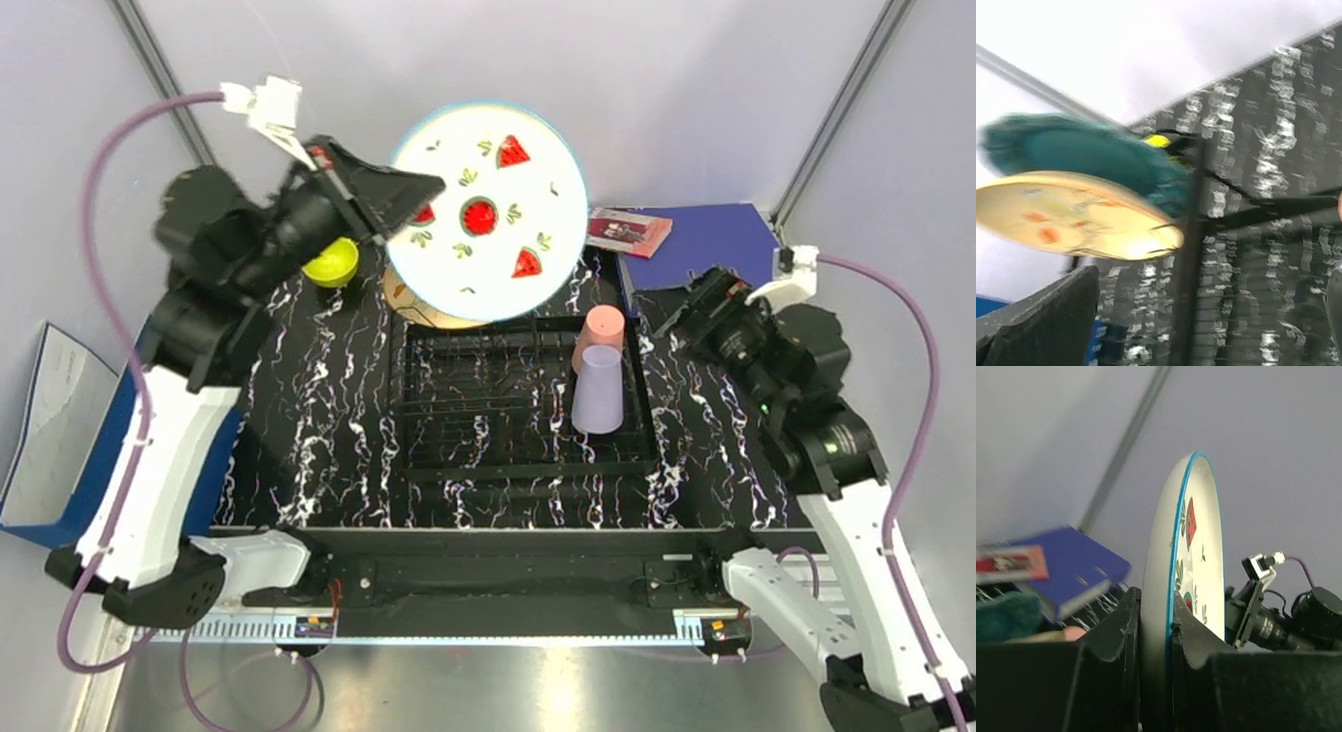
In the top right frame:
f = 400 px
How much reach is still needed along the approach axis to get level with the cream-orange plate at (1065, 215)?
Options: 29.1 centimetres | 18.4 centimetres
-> 18.4 centimetres
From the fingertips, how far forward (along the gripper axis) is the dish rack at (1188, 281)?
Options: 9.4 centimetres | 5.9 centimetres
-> 9.4 centimetres
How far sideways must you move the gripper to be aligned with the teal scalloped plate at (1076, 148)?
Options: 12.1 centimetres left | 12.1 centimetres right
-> 12.1 centimetres left
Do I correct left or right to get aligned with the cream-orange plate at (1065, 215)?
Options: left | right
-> left
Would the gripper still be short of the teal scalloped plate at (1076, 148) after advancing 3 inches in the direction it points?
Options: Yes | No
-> Yes
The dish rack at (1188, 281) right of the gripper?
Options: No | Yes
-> No
